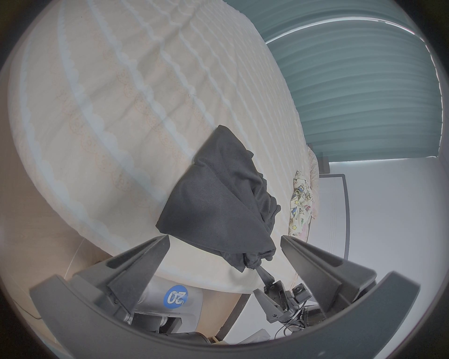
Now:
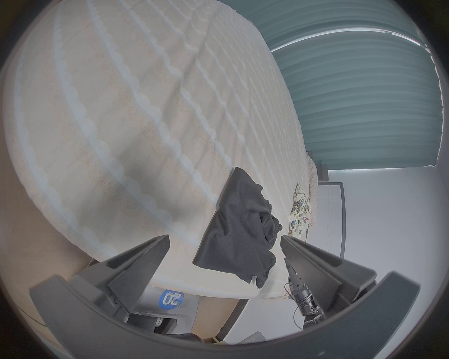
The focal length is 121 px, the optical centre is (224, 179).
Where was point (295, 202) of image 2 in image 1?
[296, 189]
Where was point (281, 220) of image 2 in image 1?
[279, 202]
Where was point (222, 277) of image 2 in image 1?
[205, 259]
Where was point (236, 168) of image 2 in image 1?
[219, 126]
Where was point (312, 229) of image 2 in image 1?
[314, 223]
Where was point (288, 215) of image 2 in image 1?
[288, 201]
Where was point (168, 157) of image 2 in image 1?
[138, 101]
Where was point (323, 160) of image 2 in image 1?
[324, 152]
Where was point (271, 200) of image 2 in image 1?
[266, 176]
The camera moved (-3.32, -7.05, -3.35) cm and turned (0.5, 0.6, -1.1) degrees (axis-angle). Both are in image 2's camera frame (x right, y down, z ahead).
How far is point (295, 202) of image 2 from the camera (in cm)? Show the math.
In image 1: (296, 189)
Lens distortion: too large to triangulate
Depth ≈ 64.3 cm
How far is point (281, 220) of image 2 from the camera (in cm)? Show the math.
In image 1: (279, 202)
Lens distortion: too large to triangulate
Depth ≈ 48.4 cm
